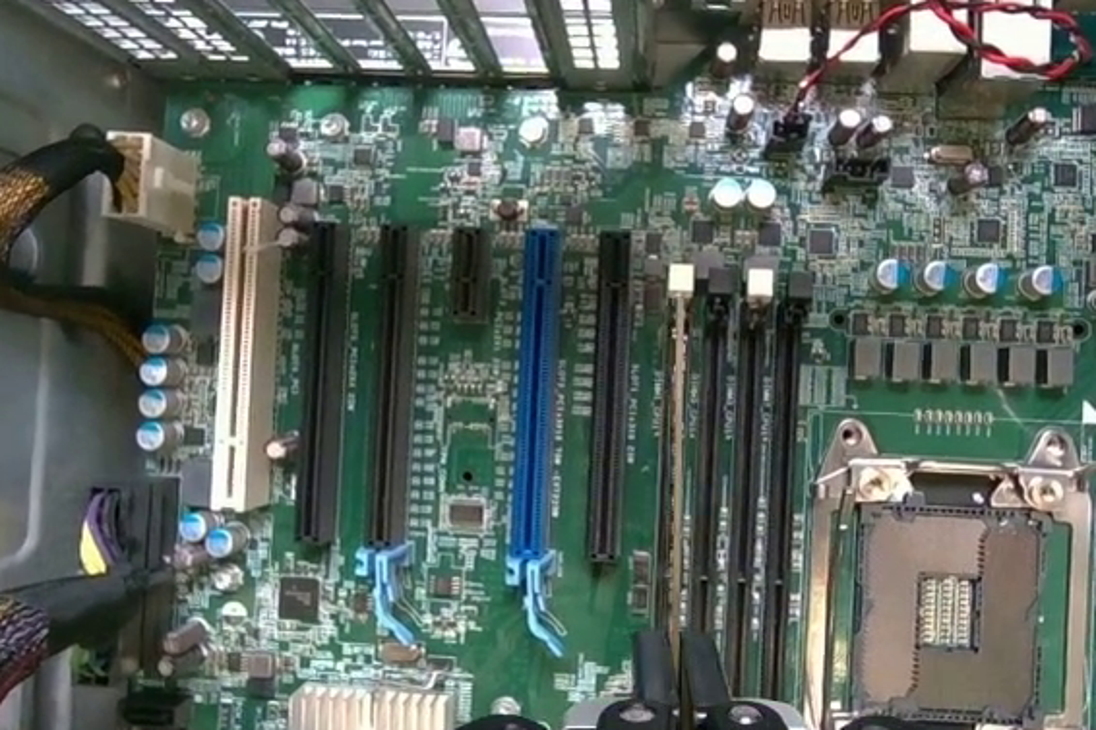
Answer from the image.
Q1. What width must the gripper clear to close on the processor socket @ (949, 593)? (in cm) No need to be exact.
A1. ~5 cm.

Q2. Depth estimate for the processor socket @ (949, 593), please. (in cm) No need to be exact.
A2. ~21 cm.

